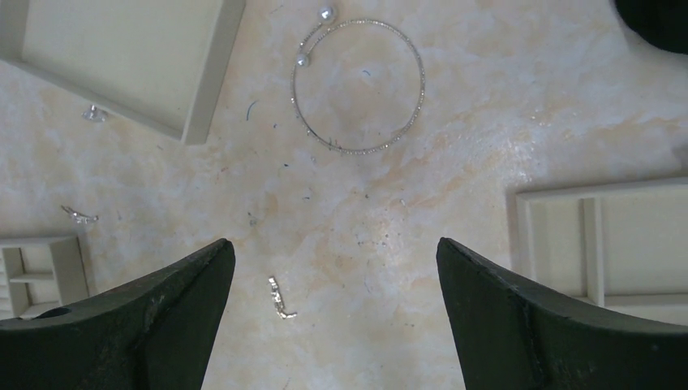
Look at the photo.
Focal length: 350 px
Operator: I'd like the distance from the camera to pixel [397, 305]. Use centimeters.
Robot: Estimated at 30.4 centimeters.
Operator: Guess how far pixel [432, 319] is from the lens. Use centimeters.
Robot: I'd say 29.9 centimeters.
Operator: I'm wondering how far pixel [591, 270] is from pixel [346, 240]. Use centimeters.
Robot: I'd say 18.7 centimeters.
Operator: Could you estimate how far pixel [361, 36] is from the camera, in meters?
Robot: Somewhere near 0.279 meters.
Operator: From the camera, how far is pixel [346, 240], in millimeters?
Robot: About 307 millimeters from the camera.
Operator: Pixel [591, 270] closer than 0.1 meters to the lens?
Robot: No
